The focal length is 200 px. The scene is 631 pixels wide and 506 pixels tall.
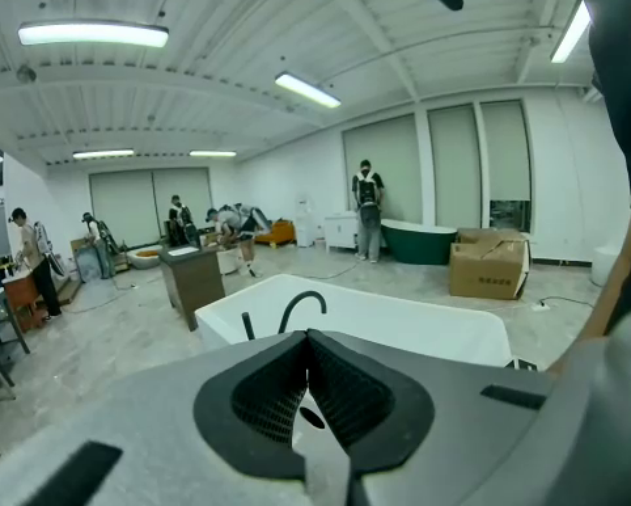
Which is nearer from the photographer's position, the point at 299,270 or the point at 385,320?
the point at 385,320

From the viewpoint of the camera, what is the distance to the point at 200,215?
4.999 m

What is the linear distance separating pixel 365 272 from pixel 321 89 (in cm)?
254.9

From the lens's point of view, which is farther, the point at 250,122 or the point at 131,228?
the point at 131,228

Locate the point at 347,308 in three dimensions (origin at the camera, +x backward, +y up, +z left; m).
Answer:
(-1.085, -0.309, -0.178)

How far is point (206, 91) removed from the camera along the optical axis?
1723mm

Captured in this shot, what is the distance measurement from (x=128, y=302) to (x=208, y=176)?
4043mm

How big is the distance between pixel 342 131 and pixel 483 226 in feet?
10.147

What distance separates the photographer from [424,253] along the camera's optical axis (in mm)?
2781

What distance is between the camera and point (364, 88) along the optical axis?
2450 mm

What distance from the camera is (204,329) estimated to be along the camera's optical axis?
100.1cm

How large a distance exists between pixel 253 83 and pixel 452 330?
3250 millimetres

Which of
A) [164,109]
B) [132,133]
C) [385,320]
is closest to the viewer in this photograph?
[385,320]

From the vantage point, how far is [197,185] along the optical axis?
4.791 m

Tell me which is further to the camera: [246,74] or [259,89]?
[259,89]

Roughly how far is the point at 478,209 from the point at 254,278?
377.0 centimetres

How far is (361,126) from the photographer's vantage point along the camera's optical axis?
10.917ft

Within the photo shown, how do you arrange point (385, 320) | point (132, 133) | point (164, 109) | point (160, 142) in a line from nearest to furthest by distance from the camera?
point (385, 320)
point (164, 109)
point (132, 133)
point (160, 142)

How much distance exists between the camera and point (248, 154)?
16.209ft

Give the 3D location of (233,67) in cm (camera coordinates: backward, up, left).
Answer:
(-161.4, 215.8, 92.7)

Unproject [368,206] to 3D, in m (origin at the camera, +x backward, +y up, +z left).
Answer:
(-2.944, 0.704, -0.820)

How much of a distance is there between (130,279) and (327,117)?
5.094 metres

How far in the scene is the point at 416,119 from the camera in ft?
8.979
